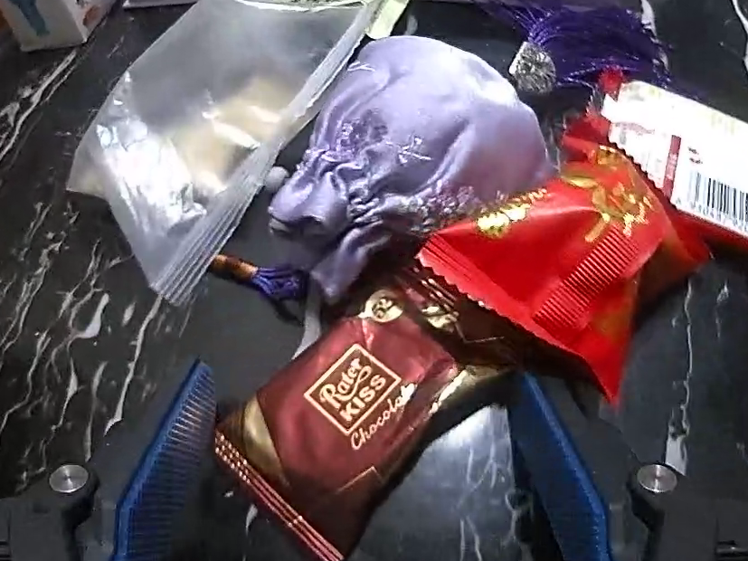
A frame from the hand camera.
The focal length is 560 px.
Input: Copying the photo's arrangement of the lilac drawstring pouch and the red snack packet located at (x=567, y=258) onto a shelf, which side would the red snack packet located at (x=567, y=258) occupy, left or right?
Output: right
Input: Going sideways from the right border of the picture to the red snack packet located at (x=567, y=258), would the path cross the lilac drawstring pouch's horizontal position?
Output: no
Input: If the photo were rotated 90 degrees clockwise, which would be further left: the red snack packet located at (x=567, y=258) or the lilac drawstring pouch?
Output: the red snack packet
